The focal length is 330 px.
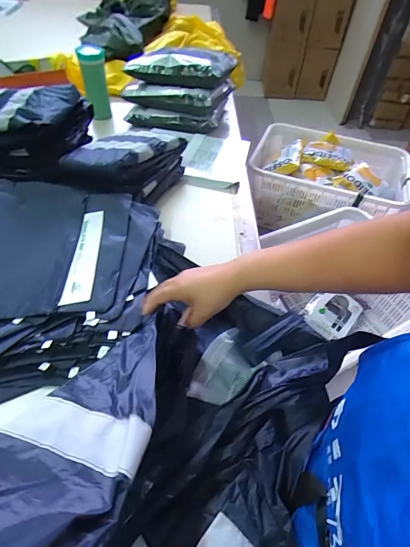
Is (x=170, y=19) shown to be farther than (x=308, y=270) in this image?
Yes

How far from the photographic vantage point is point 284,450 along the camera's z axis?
15.93 inches

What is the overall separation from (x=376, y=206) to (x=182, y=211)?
1427 millimetres

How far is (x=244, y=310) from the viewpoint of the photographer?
1.769 feet

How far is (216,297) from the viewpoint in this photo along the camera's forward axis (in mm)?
440

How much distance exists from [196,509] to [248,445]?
92mm

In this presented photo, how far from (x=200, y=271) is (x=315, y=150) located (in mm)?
1955

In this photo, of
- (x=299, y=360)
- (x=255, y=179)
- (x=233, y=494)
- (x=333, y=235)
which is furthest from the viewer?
(x=255, y=179)

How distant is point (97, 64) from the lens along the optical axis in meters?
0.92

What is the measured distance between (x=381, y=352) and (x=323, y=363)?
0.788ft

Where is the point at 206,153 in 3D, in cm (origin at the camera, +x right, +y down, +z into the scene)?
(0.5, -33.6, 92.9)

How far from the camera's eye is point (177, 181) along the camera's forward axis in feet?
2.68

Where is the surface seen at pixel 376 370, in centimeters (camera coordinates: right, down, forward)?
(11.5, 6.5, 22.1)

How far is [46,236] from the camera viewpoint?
615 millimetres

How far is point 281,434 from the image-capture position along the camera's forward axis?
1.478 ft

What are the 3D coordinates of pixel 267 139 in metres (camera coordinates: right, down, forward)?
(0.407, -0.866, 2.140)

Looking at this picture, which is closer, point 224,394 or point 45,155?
point 224,394

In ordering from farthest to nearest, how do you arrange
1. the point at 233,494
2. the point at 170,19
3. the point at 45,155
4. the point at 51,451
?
the point at 170,19 > the point at 45,155 > the point at 233,494 > the point at 51,451

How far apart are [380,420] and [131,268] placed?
454 mm

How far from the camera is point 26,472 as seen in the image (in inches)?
9.07

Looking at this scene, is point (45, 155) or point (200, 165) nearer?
point (45, 155)

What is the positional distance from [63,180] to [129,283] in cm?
39.1

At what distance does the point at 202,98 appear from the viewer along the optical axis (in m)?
0.92
